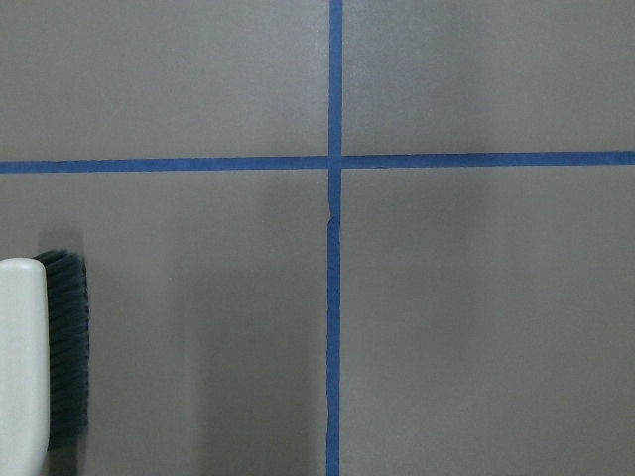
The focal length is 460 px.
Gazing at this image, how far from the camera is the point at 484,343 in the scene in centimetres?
33.8

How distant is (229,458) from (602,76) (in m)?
0.401

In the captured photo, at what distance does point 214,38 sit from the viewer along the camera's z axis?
36.7 cm

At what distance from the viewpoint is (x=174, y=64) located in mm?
369

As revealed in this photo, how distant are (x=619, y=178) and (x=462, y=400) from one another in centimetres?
19.9

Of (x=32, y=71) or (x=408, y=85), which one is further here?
(x=32, y=71)

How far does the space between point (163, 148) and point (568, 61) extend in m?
0.317

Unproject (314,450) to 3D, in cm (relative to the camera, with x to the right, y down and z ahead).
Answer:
(-0.4, 16.2, 34.6)

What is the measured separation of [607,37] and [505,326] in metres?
0.228

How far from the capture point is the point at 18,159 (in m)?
0.379

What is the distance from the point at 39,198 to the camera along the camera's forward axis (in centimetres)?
37.6

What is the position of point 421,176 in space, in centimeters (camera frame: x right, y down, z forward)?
(7.7, -4.6, 34.7)

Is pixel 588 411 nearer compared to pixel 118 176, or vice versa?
pixel 588 411

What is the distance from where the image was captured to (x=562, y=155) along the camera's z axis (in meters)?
0.338

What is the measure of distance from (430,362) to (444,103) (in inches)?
7.67

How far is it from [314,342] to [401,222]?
0.113 metres

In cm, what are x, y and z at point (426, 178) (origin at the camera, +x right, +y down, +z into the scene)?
(8.1, -4.3, 34.6)

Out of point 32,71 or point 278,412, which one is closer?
point 278,412

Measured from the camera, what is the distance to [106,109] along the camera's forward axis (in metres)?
0.373

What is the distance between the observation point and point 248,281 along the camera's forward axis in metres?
0.356

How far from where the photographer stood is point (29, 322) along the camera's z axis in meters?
0.314
